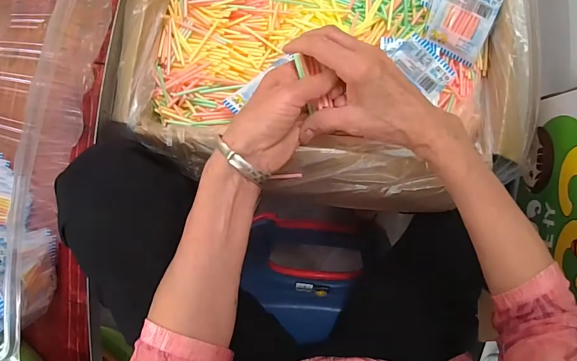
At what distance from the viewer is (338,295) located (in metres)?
0.57

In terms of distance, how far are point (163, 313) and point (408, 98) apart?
277 mm

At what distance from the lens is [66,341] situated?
1.418ft

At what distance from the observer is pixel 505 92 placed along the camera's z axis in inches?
14.62

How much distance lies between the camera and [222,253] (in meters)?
0.32

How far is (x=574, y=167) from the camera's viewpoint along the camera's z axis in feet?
1.16

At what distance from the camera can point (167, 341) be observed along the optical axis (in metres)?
0.30

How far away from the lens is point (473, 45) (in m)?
0.41

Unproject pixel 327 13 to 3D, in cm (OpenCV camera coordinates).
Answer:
(4.7, -20.1, 44.3)

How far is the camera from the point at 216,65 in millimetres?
435

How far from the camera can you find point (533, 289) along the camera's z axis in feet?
0.93

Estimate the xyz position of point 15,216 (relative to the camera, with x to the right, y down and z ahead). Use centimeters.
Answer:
(-24.5, 2.8, 28.9)

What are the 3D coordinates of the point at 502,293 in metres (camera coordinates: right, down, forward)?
(0.196, 0.100, 0.310)
